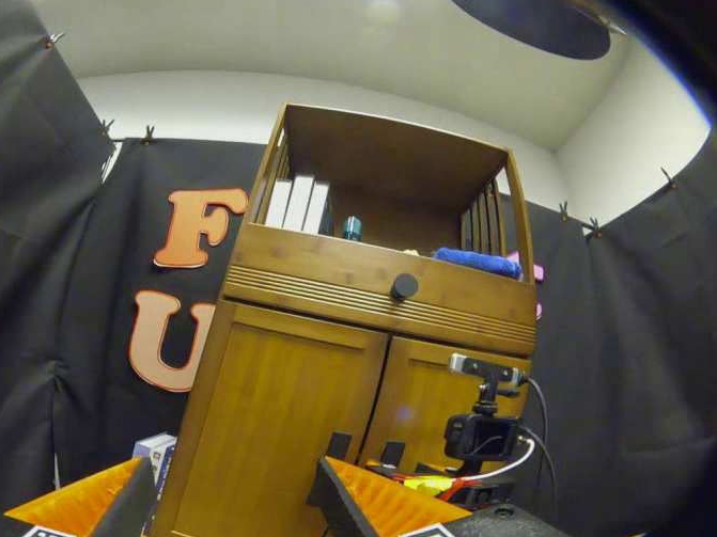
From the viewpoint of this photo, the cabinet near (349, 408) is 48.8 centimetres away.
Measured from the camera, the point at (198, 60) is 196.0 centimetres away.
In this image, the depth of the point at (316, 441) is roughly 45.9 centimetres.
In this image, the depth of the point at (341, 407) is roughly 48.6 centimetres.
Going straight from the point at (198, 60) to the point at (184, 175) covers 176.5 centimetres.
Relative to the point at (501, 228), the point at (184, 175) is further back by 26.7 centimetres.
